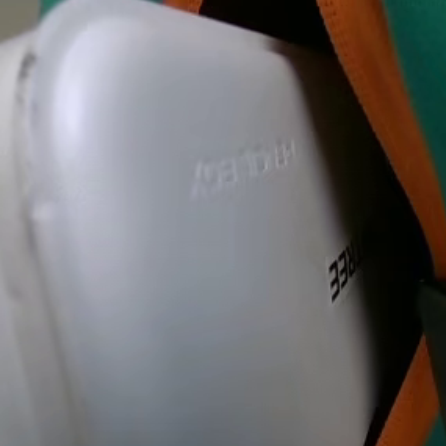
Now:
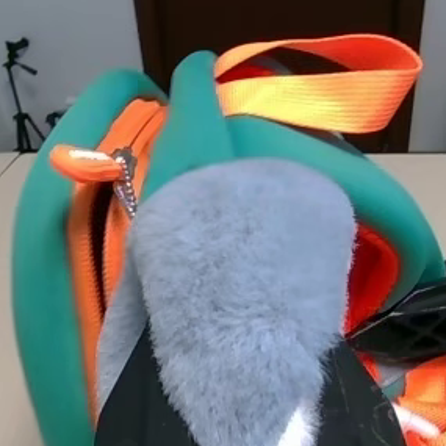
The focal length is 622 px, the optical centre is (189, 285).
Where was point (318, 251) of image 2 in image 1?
moved
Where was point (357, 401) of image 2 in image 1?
on the gripper
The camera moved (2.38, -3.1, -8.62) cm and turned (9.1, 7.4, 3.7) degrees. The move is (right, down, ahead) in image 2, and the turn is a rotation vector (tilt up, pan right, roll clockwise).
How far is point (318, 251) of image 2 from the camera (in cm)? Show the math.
Same point in image 1: it moved, so can't triangulate
Depth by eye ≈ 11.0 cm
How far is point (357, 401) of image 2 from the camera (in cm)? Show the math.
Same point in image 1: it moves with the camera, so can't triangulate
Depth by eye ≈ 9.1 cm
